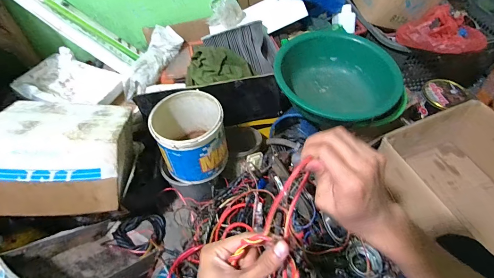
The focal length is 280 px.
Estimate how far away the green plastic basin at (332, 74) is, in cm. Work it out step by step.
Edge pixels: (275, 80), (403, 80)
Physical span ≈ 39.4 cm
Span in pixels = 403 − 275 = 128 px
Depth = focal length × physical span / span in pixels = 280 × 39.4 / 128 = 86.2 cm
